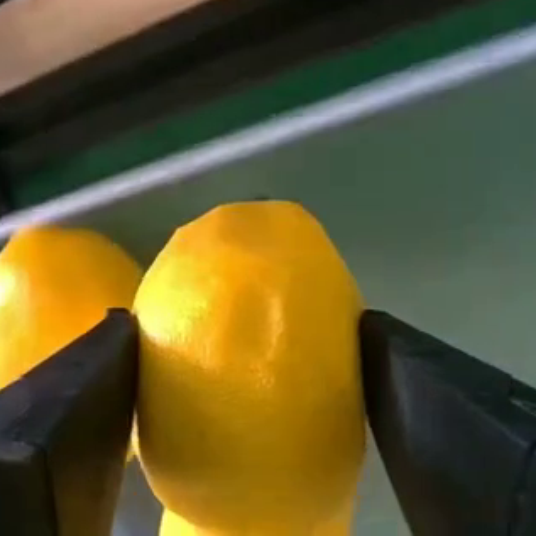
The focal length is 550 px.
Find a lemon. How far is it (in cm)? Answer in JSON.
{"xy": [249, 301], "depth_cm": 9.1}
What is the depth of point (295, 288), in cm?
9.2
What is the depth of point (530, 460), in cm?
5.8
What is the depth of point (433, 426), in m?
0.076
